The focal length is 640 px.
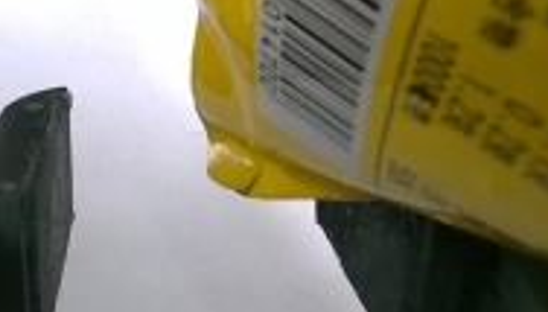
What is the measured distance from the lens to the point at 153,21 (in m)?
0.278

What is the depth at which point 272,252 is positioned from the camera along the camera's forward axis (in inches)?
8.31

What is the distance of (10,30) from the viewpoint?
273 millimetres

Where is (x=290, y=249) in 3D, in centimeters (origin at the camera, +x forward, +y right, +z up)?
(21.2, 0.4, -3.0)

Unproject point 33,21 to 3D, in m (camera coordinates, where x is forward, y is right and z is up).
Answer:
(0.277, -0.111, 0.062)

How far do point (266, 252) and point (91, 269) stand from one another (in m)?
0.057

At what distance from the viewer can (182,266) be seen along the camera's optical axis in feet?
0.679

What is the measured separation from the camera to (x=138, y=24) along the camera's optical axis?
277mm

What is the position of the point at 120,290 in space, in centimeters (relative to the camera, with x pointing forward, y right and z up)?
(20.1, -4.9, -4.3)

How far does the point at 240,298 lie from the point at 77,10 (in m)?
0.160

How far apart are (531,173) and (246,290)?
0.497ft

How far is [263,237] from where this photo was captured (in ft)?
0.703

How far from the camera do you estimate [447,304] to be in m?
0.084

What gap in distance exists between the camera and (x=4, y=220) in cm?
7.1

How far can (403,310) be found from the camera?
0.288 ft

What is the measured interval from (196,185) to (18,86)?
0.092 meters
